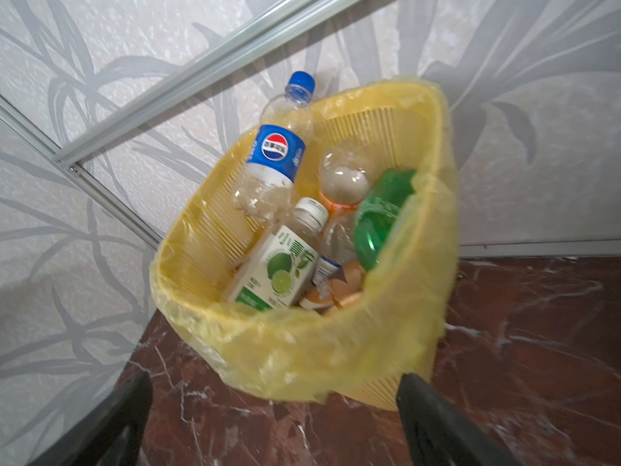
Forward distance along the approach axis, fingertips to the plastic bottles at pixel 344,181?
1: 91 mm 2: 358 mm 3: 227 mm 4: 143 mm
3

For the fingers to point straight at the plastic bottles at pixel 344,181, how much horizontal and vertical travel is needed?
1: 85 mm to the left and 4 mm up 2: 85 mm to the right and 4 mm up
2

